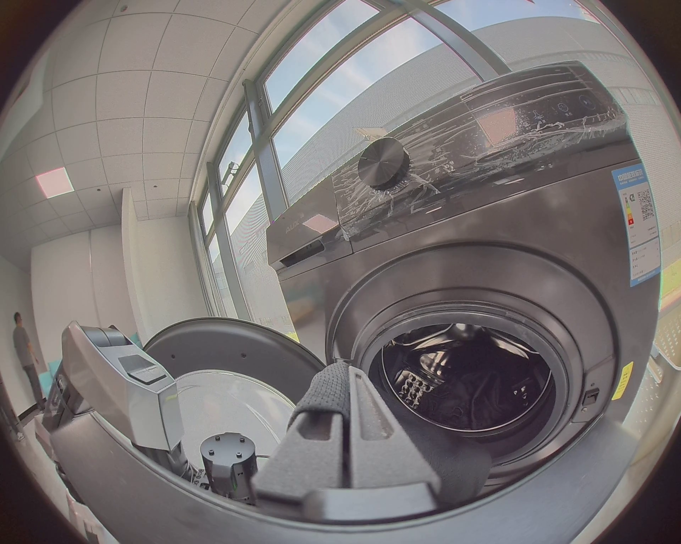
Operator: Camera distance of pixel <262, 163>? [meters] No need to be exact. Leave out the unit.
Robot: 1.30
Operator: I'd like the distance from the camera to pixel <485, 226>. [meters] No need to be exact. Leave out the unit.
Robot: 0.14
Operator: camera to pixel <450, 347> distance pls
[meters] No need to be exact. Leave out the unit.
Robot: 0.46
